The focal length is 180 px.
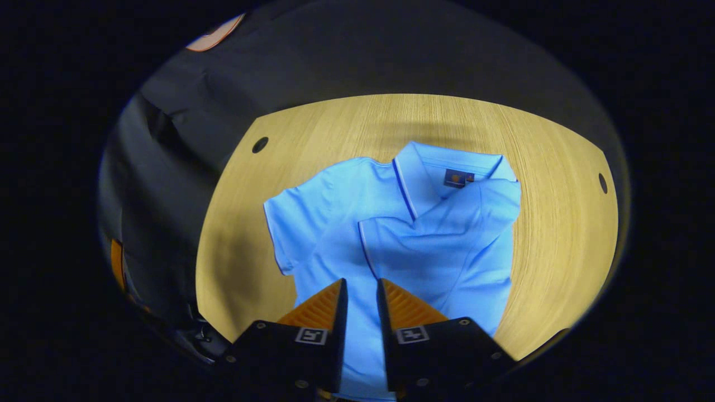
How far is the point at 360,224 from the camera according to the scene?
227 mm

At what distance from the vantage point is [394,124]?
0.900ft

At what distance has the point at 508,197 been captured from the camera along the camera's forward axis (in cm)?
16.7

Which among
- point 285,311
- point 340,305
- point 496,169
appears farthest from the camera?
point 285,311

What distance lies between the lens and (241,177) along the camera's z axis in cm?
35.5

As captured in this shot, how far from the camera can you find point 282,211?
270mm

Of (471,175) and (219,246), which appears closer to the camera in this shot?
(471,175)

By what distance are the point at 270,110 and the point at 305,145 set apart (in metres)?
0.23

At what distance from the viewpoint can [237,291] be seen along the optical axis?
263mm

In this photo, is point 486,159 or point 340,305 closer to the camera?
point 340,305

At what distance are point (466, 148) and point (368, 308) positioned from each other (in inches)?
11.38

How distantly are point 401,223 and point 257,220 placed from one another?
0.26m

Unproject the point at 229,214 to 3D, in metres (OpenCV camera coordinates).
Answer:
(-0.295, 0.024, 0.331)

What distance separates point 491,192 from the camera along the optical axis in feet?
0.58

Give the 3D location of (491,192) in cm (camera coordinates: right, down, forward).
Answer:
(16.6, -1.9, 17.9)

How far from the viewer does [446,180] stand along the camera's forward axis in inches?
8.46

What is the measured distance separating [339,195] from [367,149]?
0.314 feet

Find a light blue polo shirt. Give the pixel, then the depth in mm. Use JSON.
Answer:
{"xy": [391, 234], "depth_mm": 212}
